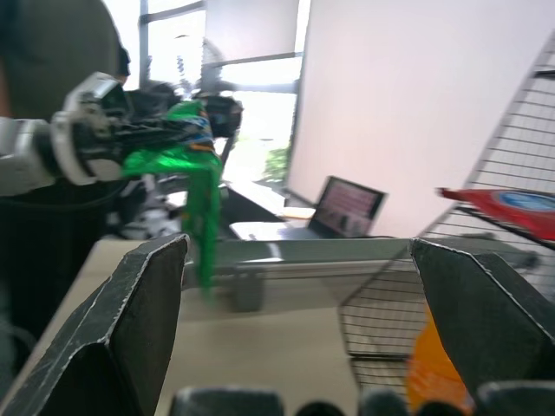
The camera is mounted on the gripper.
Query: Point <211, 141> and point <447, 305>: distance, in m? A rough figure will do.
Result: Approximately 0.26 m
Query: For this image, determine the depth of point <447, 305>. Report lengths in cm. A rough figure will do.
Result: Approximately 9 cm
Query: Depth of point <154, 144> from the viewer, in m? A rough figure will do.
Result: Approximately 0.31 m
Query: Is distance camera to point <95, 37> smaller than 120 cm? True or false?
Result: True
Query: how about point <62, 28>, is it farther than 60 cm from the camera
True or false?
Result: True
